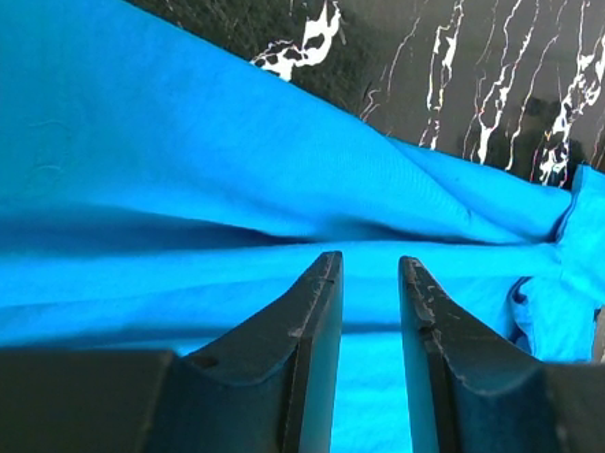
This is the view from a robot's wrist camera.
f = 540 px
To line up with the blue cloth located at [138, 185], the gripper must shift left.
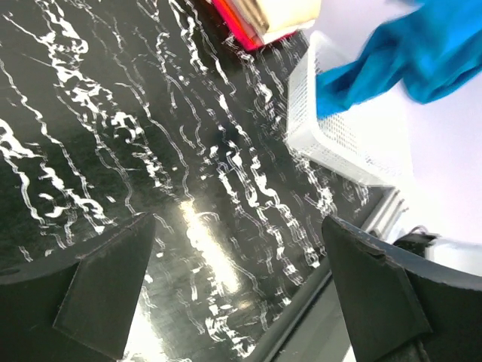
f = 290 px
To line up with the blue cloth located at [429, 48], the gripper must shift right.
